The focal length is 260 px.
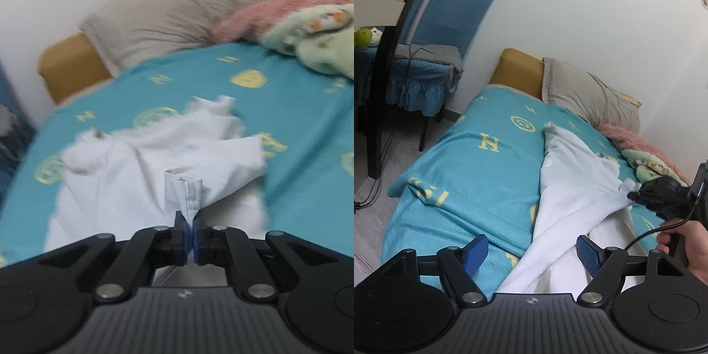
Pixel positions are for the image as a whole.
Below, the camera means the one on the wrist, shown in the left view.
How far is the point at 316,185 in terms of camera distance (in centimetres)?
24.4

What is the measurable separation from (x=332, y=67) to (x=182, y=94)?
0.972ft

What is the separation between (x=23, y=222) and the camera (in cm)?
34.0

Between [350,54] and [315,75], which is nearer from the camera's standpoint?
[350,54]

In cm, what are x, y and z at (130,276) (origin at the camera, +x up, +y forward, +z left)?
(-2.7, 6.6, 1.3)

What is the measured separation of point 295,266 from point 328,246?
0.523ft

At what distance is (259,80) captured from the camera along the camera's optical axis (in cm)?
46.1

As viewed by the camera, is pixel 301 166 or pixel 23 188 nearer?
pixel 301 166

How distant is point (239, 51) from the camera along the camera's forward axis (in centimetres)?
62.1

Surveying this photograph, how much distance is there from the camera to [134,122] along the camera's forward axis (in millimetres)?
459

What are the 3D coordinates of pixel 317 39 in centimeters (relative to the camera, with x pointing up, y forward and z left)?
(25.7, 39.0, -26.9)

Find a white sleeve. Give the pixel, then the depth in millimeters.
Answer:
[184, 188], 146 millimeters

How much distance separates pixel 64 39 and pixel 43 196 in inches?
28.90

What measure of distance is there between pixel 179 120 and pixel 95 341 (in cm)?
29.5

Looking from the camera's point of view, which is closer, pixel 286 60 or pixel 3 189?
pixel 286 60

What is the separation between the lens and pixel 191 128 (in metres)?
0.302

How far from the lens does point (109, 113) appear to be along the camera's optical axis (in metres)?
0.535

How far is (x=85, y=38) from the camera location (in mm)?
767
